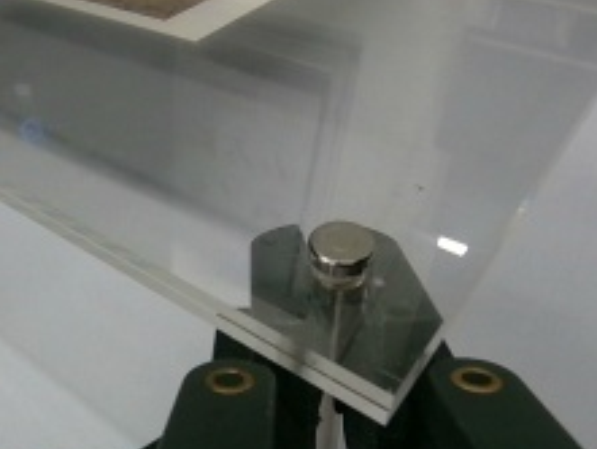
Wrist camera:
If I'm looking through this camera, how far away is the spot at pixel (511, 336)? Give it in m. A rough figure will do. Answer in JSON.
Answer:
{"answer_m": 0.13}
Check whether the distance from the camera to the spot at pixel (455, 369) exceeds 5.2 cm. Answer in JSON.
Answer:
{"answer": true}
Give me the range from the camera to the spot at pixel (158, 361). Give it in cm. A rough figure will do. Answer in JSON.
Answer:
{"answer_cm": 14}
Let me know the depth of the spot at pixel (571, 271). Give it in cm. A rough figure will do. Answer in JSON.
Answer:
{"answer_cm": 14}
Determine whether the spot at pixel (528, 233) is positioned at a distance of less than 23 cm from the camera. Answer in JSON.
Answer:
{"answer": true}
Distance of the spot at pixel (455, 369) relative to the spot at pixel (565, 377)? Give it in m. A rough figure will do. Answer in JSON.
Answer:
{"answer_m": 0.06}
